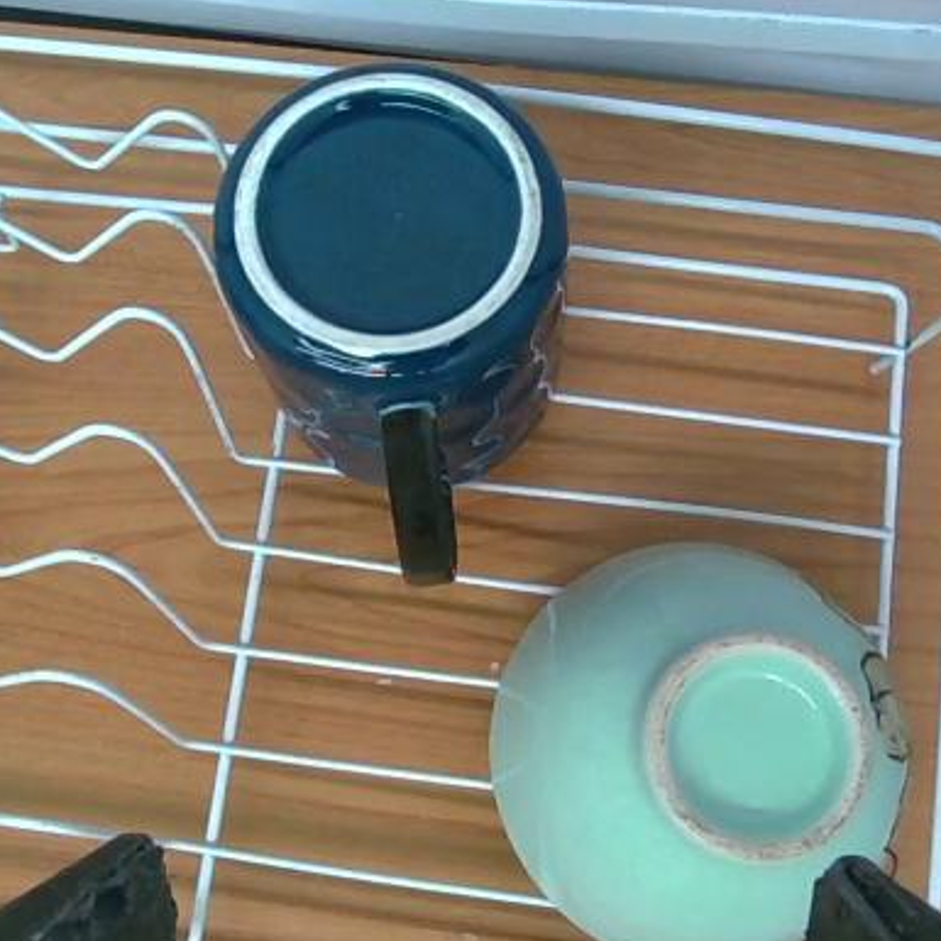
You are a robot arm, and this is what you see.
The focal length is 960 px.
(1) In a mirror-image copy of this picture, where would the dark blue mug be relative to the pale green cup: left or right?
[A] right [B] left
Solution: A
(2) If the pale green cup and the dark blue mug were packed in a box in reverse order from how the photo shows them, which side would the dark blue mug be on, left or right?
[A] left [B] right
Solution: B
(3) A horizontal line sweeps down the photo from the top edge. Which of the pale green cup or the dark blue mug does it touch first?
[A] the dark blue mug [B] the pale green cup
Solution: A
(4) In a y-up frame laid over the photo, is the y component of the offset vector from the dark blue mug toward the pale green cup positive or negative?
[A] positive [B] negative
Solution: B
